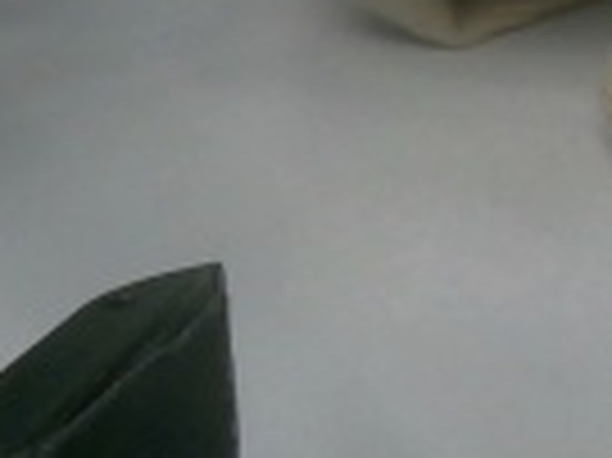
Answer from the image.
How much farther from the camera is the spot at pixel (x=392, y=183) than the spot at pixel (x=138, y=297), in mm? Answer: 142mm
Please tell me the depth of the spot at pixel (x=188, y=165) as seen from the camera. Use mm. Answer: 261mm
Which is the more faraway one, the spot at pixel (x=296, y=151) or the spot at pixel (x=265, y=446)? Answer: the spot at pixel (x=296, y=151)
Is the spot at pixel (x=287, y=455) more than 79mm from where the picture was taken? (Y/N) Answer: Y
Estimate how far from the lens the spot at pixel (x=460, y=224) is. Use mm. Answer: 220mm
